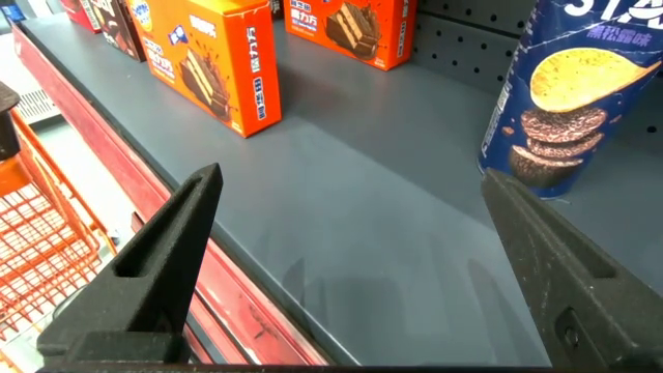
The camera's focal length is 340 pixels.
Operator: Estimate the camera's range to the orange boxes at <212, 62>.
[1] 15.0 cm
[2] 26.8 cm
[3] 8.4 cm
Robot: [2]
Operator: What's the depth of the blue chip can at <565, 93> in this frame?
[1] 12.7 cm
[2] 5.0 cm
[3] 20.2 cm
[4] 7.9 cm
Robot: [3]
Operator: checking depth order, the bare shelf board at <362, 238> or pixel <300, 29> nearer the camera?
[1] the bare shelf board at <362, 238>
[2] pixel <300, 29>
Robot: [1]
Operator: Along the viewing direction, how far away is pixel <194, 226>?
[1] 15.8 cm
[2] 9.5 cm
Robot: [2]
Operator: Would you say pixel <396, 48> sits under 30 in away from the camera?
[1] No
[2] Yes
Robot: [2]
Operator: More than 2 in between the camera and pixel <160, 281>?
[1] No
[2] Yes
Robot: [2]
